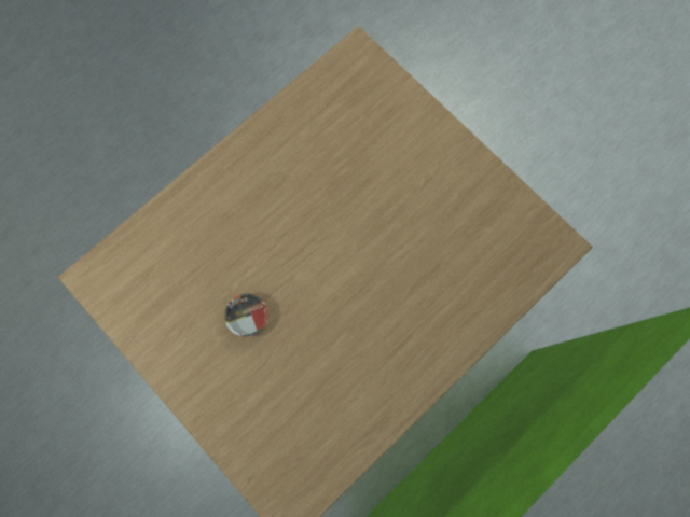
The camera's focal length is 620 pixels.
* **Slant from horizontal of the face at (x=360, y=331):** 0°
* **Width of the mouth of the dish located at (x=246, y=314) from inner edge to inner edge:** 68 millimeters
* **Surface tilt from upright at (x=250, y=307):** 90°
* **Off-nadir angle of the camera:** 13°
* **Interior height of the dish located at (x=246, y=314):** 13 millimeters
